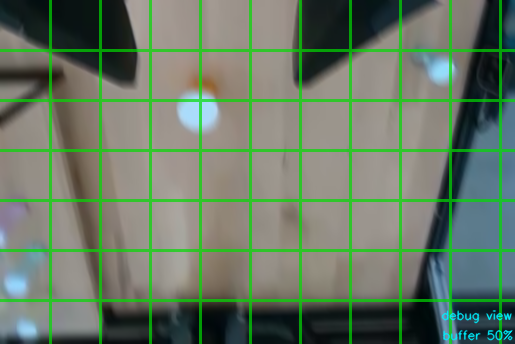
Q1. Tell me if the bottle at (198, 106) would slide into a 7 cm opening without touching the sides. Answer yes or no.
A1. yes

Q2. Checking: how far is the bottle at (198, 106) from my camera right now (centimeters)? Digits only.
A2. 41.7

